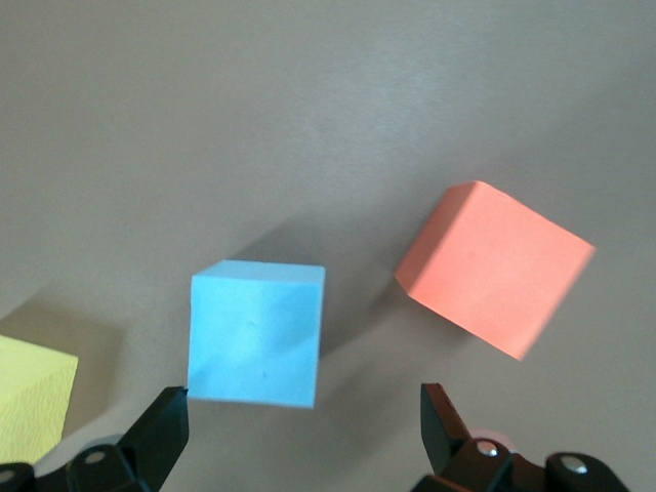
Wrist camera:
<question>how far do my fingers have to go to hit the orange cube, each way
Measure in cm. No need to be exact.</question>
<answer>8 cm to the right, 5 cm up and 2 cm forward.</answer>
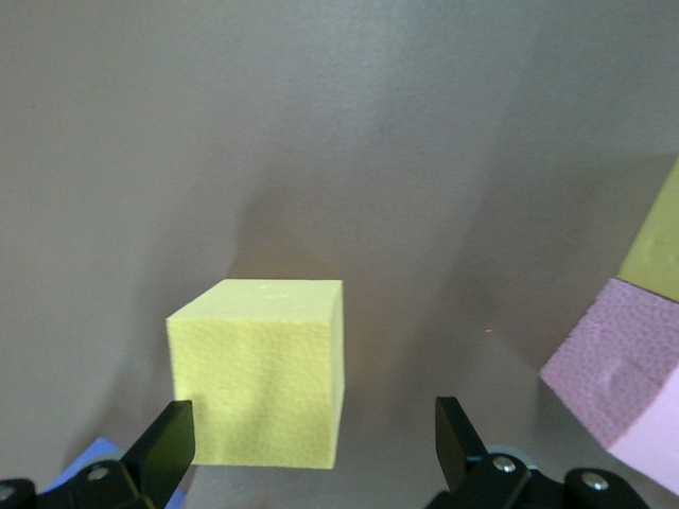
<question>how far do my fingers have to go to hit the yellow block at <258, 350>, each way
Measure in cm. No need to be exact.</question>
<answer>2 cm to the left, 3 cm up and 2 cm back.</answer>
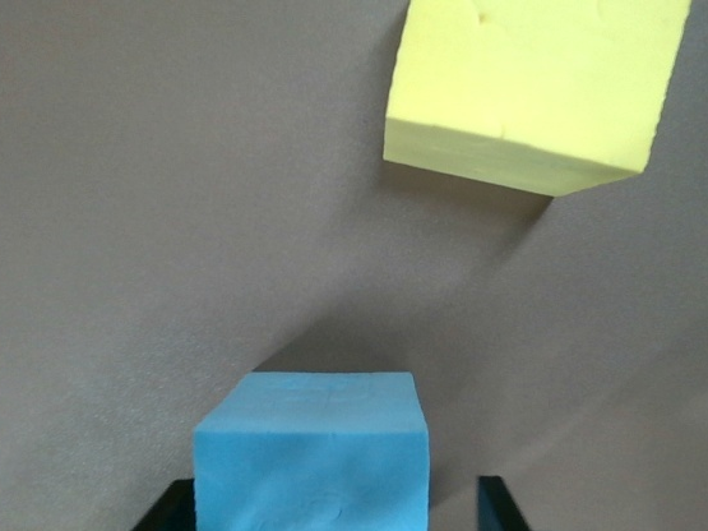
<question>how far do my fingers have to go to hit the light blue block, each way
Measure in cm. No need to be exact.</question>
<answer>0 cm to the left, 3 cm up and 4 cm back.</answer>
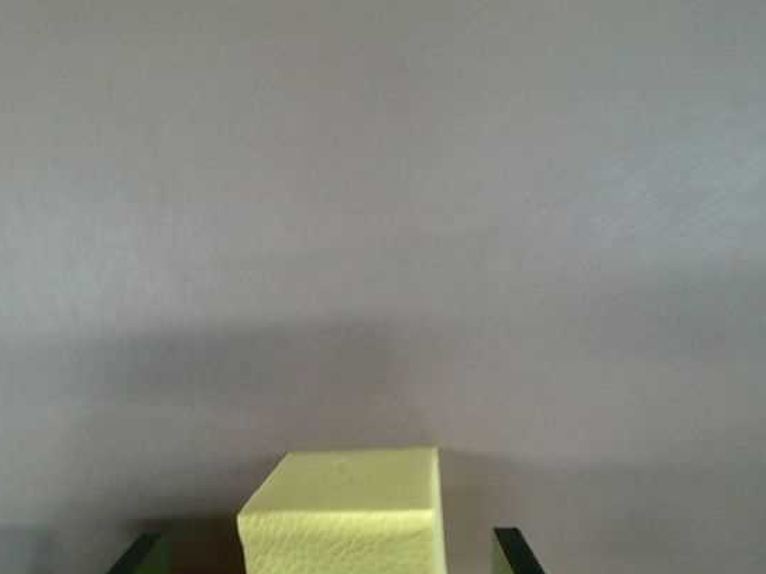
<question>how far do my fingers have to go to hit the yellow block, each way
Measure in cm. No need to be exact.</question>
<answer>0 cm to the right, 1 cm up and 1 cm back.</answer>
